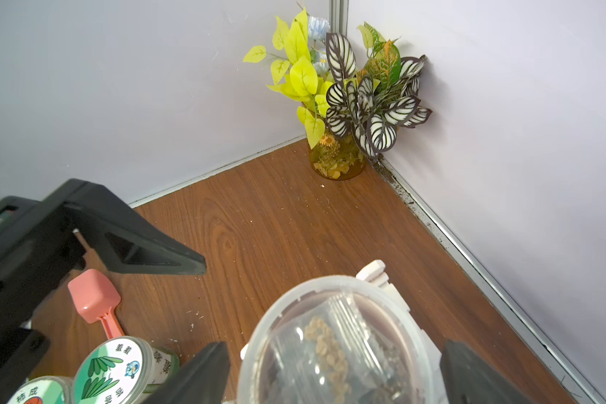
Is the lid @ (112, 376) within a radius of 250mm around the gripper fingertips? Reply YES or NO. NO
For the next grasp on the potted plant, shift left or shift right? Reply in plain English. Right.
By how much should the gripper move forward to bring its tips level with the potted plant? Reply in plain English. The potted plant is 309mm ahead.
